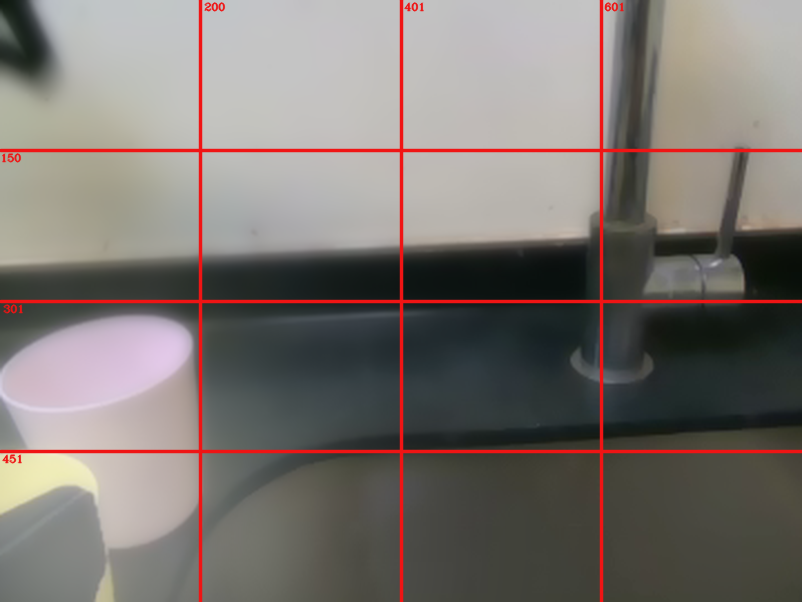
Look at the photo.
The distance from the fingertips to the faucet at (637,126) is 31.3 cm.
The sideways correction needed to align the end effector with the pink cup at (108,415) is 13.6 cm left.
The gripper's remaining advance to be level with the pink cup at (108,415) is 15.1 cm.
